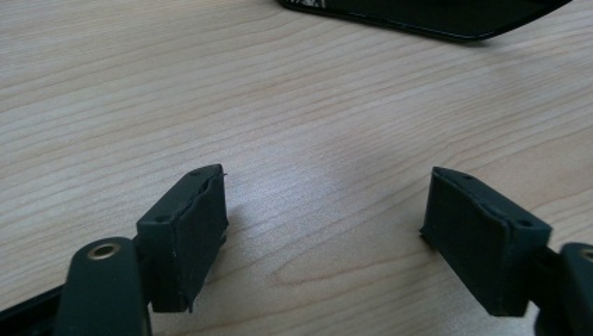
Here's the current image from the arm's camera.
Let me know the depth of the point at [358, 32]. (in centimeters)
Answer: 15.5cm
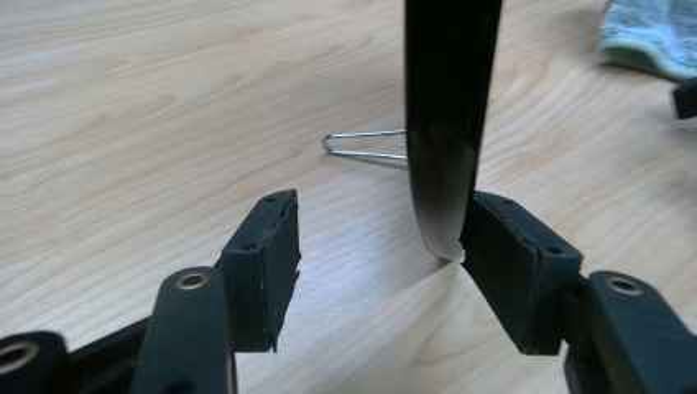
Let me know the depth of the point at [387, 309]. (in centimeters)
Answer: 15.1cm
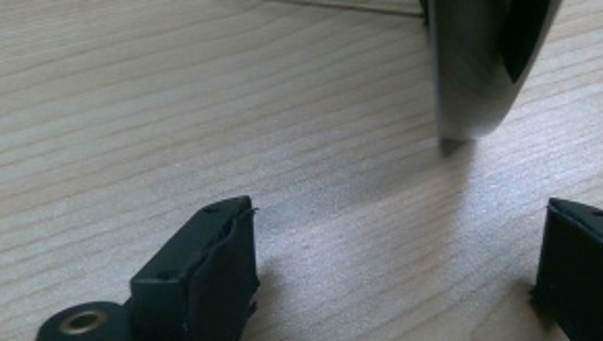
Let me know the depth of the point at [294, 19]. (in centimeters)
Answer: 15.7cm
